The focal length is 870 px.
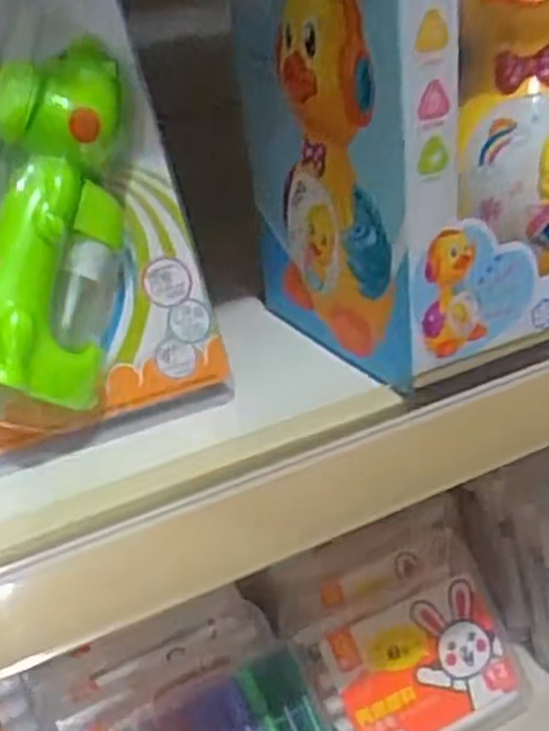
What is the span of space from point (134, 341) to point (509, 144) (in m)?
0.202

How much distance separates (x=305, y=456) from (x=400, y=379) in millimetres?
56

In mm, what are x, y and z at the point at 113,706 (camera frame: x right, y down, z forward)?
(-110, 233, 574)

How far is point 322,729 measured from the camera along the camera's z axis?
585 mm

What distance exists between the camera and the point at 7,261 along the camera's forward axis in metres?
0.350

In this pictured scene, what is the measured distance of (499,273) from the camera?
1.290ft

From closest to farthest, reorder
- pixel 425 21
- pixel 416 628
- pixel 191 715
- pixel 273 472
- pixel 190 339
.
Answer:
1. pixel 425 21
2. pixel 273 472
3. pixel 190 339
4. pixel 191 715
5. pixel 416 628

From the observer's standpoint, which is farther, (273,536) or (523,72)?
(523,72)

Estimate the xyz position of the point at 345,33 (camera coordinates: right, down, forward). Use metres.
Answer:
(0.028, -0.128, 0.359)

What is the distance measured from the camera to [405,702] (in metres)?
0.621

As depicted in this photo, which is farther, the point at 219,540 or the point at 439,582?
the point at 439,582

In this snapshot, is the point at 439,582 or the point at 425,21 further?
the point at 439,582

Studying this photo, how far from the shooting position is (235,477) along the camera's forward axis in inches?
14.48

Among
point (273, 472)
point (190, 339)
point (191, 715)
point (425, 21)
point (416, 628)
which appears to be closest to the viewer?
point (425, 21)

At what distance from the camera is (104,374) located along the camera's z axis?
15.62 inches

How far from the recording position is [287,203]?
1.469 feet

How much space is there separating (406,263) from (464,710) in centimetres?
41.1

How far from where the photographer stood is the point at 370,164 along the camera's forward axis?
0.371 m

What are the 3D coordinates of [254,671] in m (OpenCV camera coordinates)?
(-0.014, 0.214, 0.588)

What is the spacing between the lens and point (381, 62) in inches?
13.62

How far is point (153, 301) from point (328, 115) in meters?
0.112

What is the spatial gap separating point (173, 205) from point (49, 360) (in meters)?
0.099

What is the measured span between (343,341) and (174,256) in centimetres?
9.2
